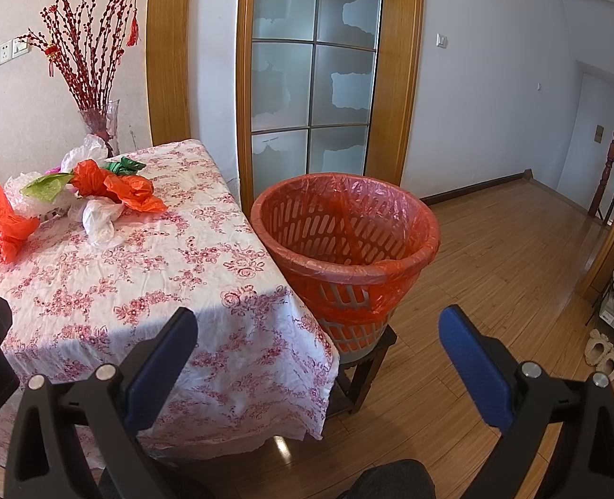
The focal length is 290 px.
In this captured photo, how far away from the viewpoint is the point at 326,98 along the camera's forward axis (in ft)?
5.125

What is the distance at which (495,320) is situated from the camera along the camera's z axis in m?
1.180

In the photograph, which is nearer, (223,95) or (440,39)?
(223,95)

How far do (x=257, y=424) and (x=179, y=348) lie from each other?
1.404 feet

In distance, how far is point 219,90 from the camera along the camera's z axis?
101.0 cm

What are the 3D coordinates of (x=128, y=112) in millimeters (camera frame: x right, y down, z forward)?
(-694, -506, 870)

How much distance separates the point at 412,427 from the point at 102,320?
0.966 meters

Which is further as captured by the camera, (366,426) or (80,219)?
(366,426)

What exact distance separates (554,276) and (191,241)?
2114 mm

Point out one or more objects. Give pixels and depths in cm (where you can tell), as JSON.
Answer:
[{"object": "glass-paned door", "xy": [316, 62]}, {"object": "orange-lined waste basket", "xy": [346, 247], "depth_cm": 60.4}]

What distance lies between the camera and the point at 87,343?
0.681ft

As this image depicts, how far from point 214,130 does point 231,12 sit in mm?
510

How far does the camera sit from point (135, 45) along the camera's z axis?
0.726 metres

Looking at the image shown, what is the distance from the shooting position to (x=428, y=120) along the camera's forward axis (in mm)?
1642

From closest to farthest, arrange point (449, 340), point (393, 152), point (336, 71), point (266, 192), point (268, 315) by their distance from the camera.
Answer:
point (449, 340), point (268, 315), point (266, 192), point (336, 71), point (393, 152)

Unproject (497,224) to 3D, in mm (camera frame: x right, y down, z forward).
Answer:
(1489, -172, 1932)

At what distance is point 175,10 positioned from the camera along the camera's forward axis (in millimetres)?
715

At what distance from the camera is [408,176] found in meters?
1.838
